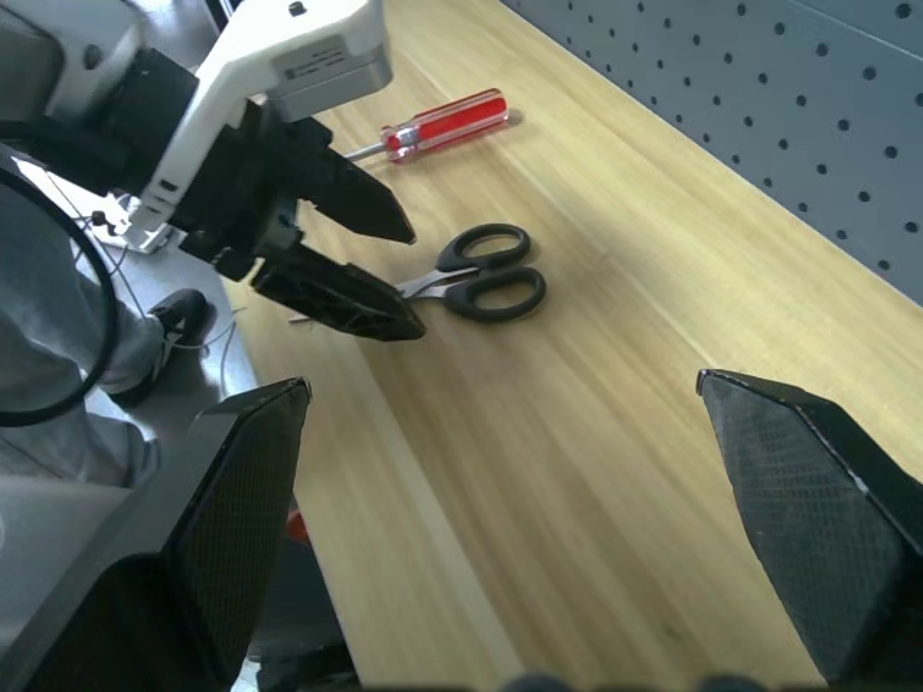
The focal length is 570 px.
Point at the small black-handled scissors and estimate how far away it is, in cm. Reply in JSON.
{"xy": [485, 270], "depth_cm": 30.2}
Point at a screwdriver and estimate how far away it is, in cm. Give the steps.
Pixel: (463, 118)
Edges: (420, 114), (433, 149)
Apparent size = sqrt((433 - 420)**2 + (149 - 114)**2) = 37 px
Physical size ~ 2.3 cm
Distance = focal length * physical size / apparent size = 570 * 2.3 / 37 = 35.4 cm
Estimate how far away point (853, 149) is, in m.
0.254
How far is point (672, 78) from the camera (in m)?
0.336
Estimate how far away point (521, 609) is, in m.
0.210
